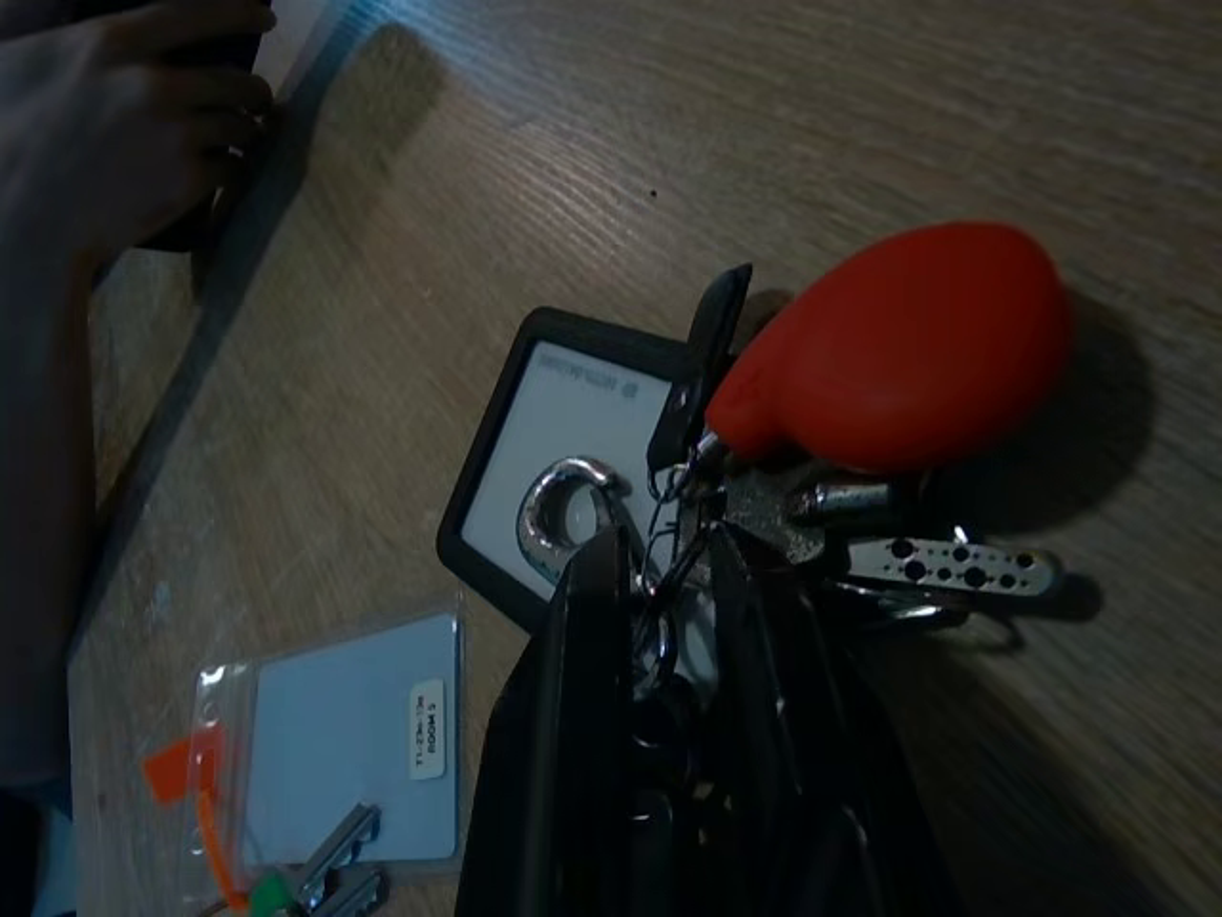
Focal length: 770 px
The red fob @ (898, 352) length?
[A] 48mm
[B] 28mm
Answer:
A
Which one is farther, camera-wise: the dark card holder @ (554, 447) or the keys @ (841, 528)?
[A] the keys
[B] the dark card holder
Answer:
B
